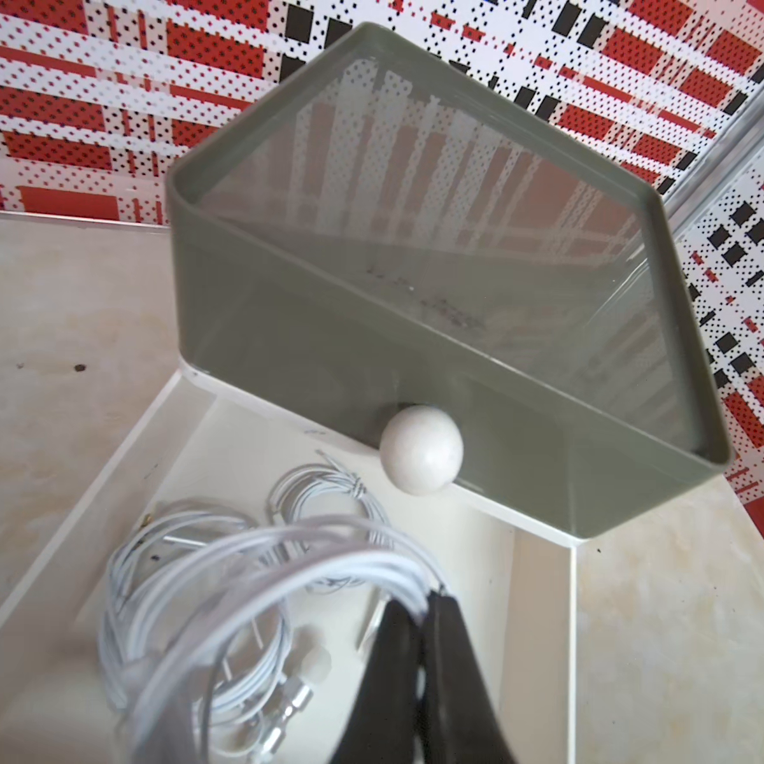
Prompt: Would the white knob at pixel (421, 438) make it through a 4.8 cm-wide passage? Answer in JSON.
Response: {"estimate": true}

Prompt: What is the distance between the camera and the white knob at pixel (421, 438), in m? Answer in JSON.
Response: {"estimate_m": 0.138}

